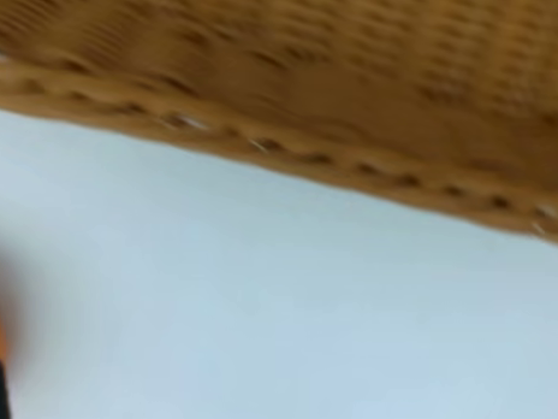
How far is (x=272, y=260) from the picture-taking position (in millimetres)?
266

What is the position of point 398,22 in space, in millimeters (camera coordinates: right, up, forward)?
(40, 62, 241)

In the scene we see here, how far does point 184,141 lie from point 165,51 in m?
0.042

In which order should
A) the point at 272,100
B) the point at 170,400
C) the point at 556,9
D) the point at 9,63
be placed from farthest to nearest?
the point at 170,400, the point at 556,9, the point at 272,100, the point at 9,63

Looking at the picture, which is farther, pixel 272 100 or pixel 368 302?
pixel 368 302

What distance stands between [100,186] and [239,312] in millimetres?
68

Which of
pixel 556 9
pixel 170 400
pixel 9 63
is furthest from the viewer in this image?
pixel 170 400

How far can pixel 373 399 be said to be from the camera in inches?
10.97

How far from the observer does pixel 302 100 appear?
8.32 inches

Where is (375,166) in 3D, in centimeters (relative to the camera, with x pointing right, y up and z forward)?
(2.6, 1.1, 19.2)

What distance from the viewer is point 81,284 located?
0.858 ft

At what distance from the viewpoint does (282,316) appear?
10.63 inches

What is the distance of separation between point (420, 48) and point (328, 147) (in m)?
0.073

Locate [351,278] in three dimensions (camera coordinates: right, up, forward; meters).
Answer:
(0.027, -0.026, 0.271)

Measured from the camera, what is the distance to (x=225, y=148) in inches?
7.43

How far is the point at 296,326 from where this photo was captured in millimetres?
271

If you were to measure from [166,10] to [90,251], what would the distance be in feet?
0.291

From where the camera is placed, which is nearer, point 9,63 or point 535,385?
point 9,63

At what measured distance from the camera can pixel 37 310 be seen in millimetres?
261

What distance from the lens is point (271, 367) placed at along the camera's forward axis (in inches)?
10.75

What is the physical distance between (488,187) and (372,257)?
8.1 centimetres

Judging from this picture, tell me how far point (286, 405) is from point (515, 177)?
12.7 centimetres

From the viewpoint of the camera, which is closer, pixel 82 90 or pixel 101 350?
pixel 82 90
